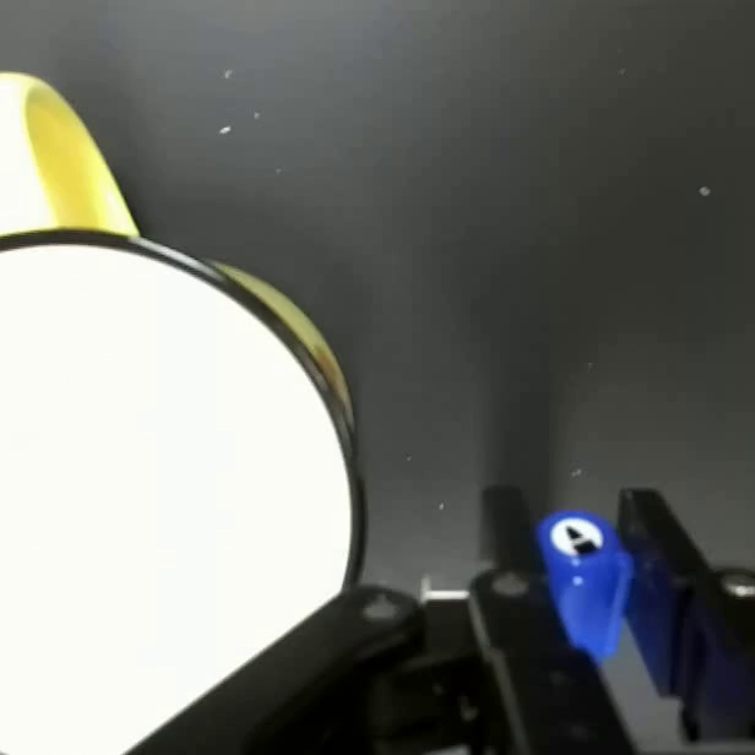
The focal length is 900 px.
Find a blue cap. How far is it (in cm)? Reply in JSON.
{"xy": [588, 561], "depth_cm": 15.2}
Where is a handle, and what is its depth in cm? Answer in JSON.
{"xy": [22, 167], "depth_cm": 14.9}
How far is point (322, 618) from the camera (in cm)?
11.8
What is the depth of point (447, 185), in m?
0.230
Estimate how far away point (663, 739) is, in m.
0.263
